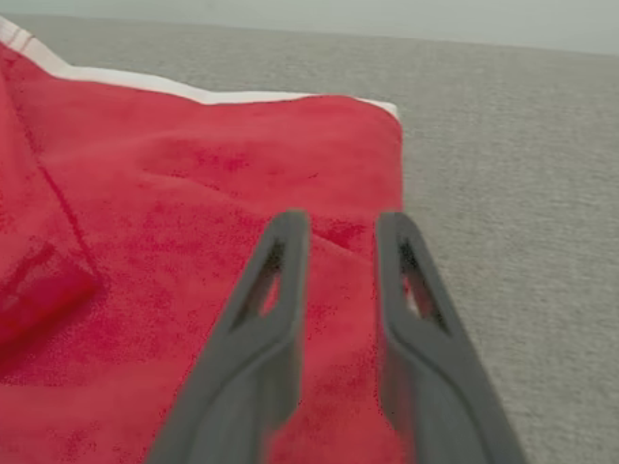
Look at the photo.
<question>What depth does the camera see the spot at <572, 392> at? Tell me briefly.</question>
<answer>The camera sees the spot at <572, 392> at a depth of 0.192 m.</answer>
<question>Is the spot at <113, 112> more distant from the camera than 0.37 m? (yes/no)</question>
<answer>No</answer>
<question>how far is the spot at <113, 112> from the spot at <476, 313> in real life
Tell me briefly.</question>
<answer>The Euclidean distance from the spot at <476, 313> to the spot at <113, 112> measures 0.127 m.</answer>
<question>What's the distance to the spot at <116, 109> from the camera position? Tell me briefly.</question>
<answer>Along the camera's viewing axis, the spot at <116, 109> is 0.203 m out.</answer>
